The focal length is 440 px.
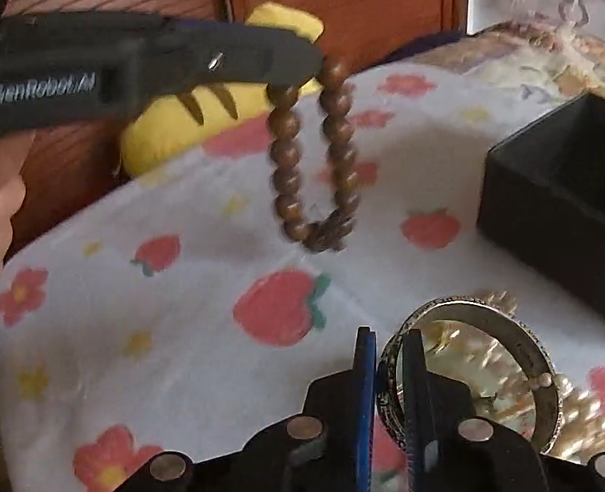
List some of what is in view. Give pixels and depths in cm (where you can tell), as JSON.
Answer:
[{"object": "brown wooden bead bracelet", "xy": [313, 160]}, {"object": "metal bangle", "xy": [466, 360]}, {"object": "bed sheet", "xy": [178, 360], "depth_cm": 21.8}]

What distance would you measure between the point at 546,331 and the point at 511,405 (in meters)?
0.07

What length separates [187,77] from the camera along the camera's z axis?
0.12 metres

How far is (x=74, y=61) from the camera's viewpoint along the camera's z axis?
77 mm

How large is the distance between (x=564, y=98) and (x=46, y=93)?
1069mm

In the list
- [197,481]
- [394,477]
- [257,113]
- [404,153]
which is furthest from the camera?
[257,113]

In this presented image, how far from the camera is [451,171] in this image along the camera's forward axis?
0.29 m

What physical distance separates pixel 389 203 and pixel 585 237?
13.0 centimetres

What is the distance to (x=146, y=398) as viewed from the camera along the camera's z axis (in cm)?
20.3

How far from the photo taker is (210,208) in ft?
1.00

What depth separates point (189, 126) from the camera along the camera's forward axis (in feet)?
1.96

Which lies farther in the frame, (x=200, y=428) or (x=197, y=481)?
(x=200, y=428)

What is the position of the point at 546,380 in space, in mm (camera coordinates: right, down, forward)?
(80, 46, 126)

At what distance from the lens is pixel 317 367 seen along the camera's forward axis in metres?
0.20

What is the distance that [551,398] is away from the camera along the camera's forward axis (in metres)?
0.12

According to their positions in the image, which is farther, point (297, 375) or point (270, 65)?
point (297, 375)

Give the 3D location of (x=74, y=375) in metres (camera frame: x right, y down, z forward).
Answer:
(-0.133, 0.072, 0.219)

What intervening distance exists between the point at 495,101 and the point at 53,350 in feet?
1.31
